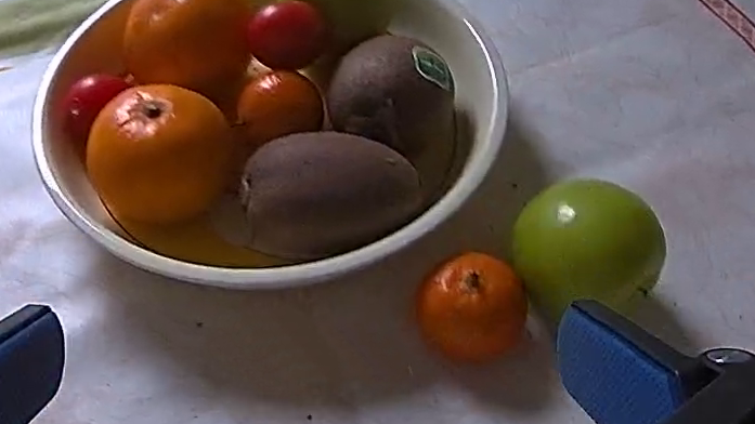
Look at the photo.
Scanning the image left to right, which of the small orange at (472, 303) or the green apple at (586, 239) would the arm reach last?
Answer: the green apple
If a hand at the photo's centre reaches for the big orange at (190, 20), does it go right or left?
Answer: left
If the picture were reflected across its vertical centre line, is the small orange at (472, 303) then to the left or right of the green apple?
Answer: right
